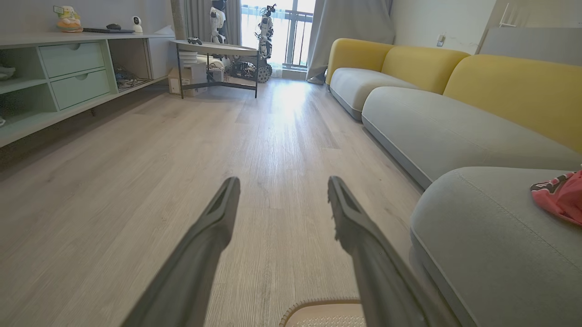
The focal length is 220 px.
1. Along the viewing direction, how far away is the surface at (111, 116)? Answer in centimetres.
146.8 centimetres
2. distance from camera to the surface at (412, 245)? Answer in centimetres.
75.2 centimetres
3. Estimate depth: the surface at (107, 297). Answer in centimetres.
50.3 centimetres
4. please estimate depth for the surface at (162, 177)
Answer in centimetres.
94.0 centimetres
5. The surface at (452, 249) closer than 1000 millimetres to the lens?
Yes
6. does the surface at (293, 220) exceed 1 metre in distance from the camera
No
